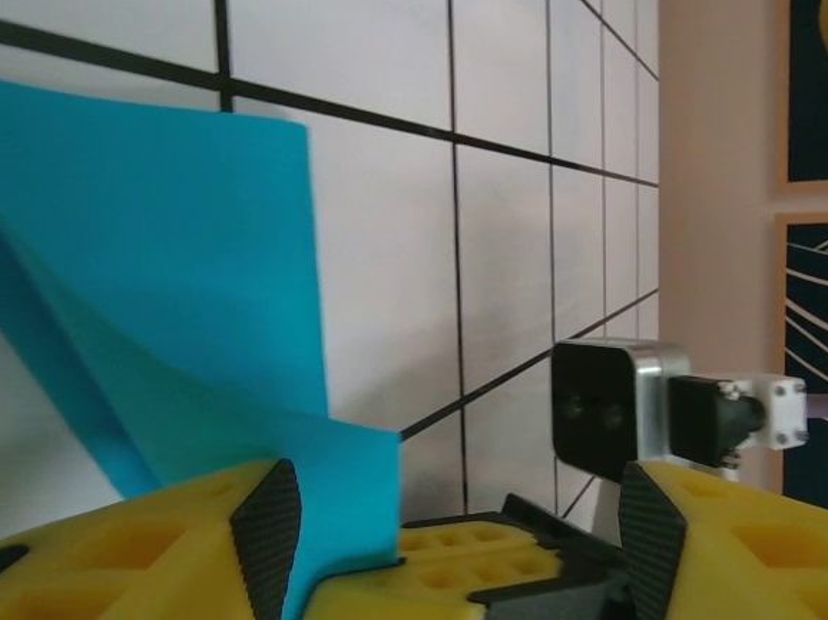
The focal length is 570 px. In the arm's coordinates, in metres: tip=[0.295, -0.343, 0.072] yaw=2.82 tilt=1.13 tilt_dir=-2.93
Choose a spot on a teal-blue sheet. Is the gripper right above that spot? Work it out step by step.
Teal-blue sheet: pixel (153, 291)
Spot straight below the gripper: (242, 443)
Gap right in the image: about -0.015 m
Gap up in the image: about 0.032 m
Image right, in the arm's axes = (cos(yaw), sin(yaw)) = (cos(2.82), sin(2.82)) = (-0.949, 0.316)
Image up, in the arm's axes = (-sin(yaw), cos(yaw)) = (-0.316, -0.949)
Move = gap right * image right + gap up * image up = -0.015 * (-0.949, 0.316) + 0.032 * (-0.316, -0.949) = (0.004, -0.035) m
New position = tip + move = (0.295, -0.343) + (0.004, -0.035) = (0.299, -0.378) m
Distance to move = sqrt(0.004^2 + (-0.035)^2) = 0.035 m
Lined up (within 0.02 m)? 0.035 >= 0.02, so no
